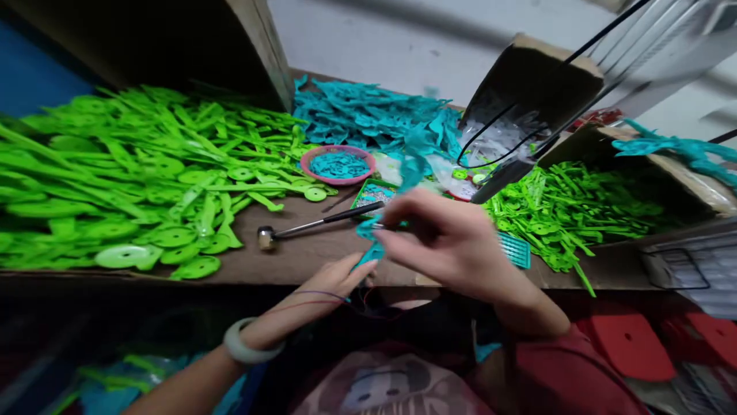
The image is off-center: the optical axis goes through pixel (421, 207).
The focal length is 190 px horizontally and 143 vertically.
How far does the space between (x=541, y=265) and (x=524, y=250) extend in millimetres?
71

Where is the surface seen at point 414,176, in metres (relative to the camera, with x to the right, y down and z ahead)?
(-0.010, -0.059, 0.270)

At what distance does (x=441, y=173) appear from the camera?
0.500m

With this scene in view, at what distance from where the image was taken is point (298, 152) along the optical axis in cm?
48.7

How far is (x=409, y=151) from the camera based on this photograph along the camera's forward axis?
53.3cm

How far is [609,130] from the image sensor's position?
1.635 ft

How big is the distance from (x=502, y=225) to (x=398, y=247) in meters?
0.460

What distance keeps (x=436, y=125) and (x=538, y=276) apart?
643 mm

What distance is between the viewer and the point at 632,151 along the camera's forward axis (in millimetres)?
392

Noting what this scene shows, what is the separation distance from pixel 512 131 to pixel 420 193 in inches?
28.89

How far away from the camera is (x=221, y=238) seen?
0.342m

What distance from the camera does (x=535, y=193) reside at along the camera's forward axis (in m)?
0.558

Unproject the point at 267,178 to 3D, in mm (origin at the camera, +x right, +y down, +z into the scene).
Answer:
(-349, -85, 421)

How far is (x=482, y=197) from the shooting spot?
0.386m

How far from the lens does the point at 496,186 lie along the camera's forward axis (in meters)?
0.346

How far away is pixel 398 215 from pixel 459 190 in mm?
416

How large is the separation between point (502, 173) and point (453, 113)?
55.4 centimetres

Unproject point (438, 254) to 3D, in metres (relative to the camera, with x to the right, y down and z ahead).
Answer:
(0.011, 0.039, 0.116)
